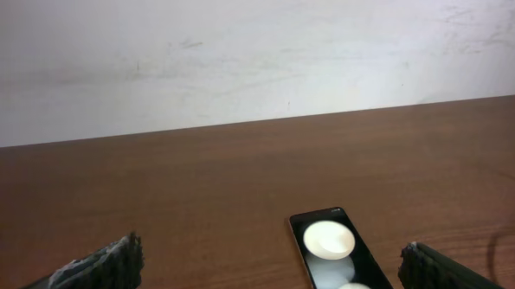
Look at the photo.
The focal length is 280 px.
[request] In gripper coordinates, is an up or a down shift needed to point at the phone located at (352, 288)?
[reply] down
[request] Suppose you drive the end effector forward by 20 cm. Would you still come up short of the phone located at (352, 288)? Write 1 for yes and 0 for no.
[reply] 0
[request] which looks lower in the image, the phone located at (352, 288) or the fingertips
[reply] the phone located at (352, 288)
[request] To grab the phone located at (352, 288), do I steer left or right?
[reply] right
